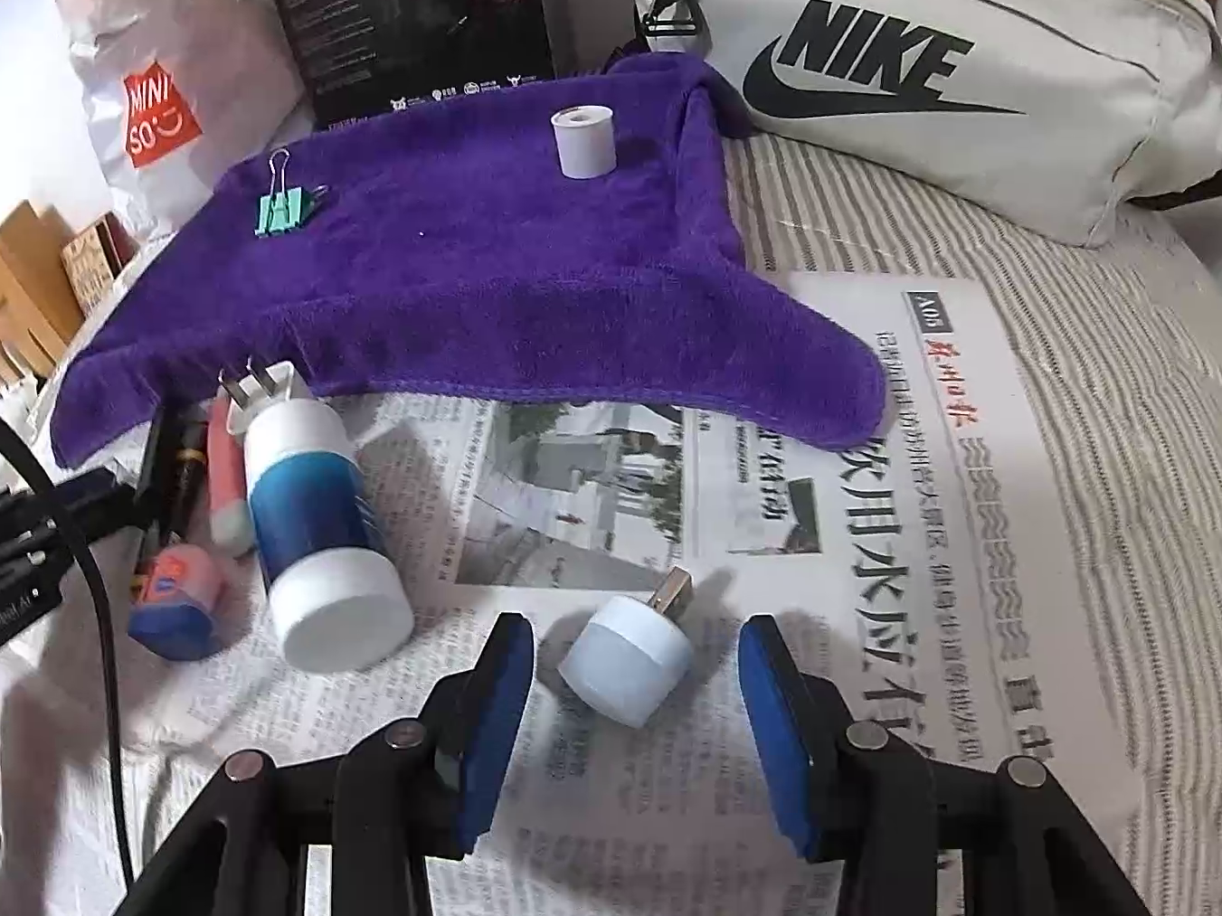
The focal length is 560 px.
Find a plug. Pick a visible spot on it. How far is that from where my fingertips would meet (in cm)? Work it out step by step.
Where the fingertips would meet: pixel (641, 640), depth ≈ 12.9 cm
Plug: pixel (625, 658), depth ≈ 10.8 cm
Forward = object depth - fingertip depth = 10.8 - 12.9 = -2.1 cm
Right of the fingertips ≈ -0.3 cm
Down from the fingertips ≈ -0.2 cm
Total distance = √(forward² + right² + down²) = √((-2.1)² + (-0.3)² + (-0.2)²) = 2.1 cm
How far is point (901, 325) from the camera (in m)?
0.17
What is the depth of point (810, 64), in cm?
20.7
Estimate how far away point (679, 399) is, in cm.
16.2
